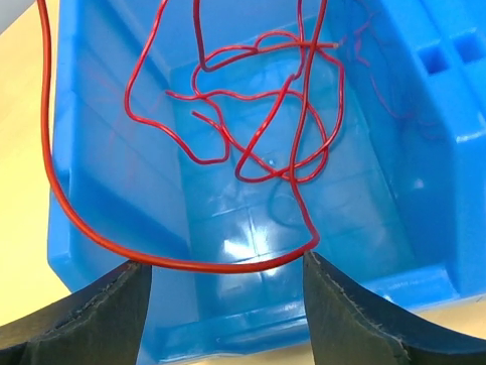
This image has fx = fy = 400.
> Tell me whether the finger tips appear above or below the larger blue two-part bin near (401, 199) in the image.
below
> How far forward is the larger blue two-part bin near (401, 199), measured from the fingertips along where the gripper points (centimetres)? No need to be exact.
5 centimetres
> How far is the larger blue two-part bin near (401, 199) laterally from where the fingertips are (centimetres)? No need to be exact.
9 centimetres right
